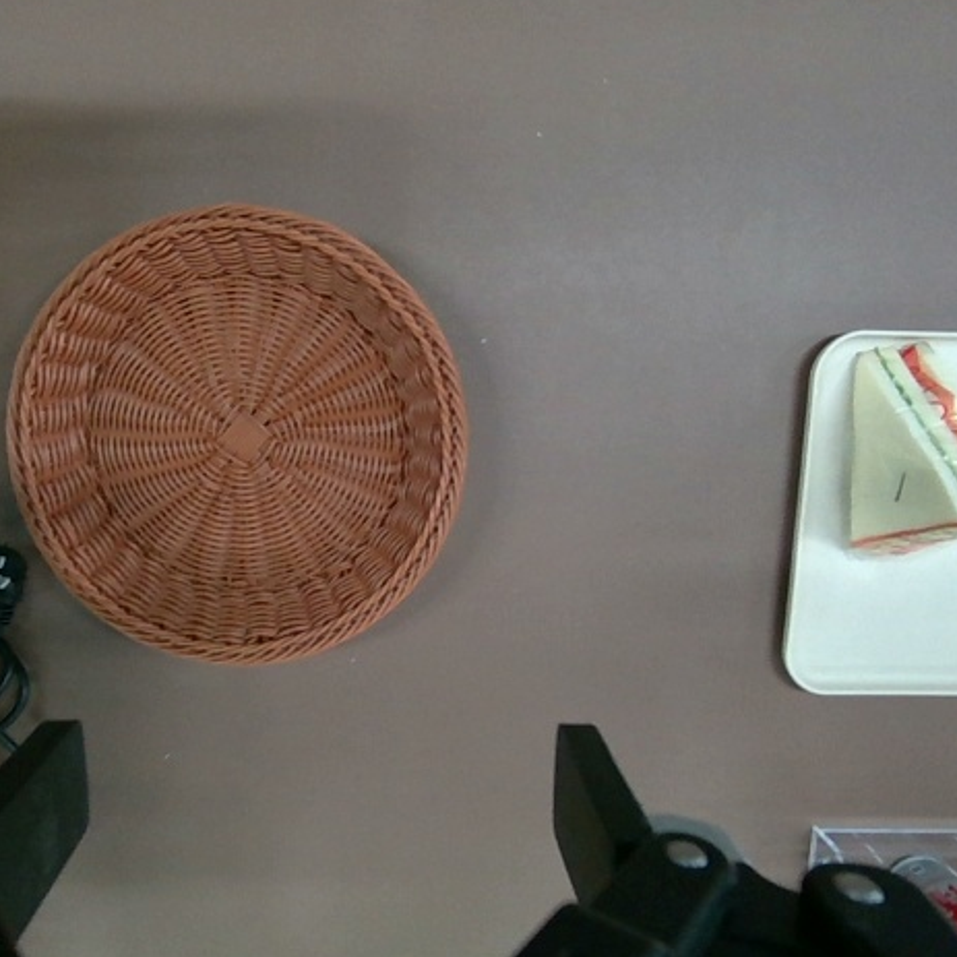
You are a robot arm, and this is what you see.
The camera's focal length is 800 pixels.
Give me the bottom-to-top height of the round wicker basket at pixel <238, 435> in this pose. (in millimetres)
57

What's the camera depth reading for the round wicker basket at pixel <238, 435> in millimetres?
549

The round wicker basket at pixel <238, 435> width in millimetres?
290

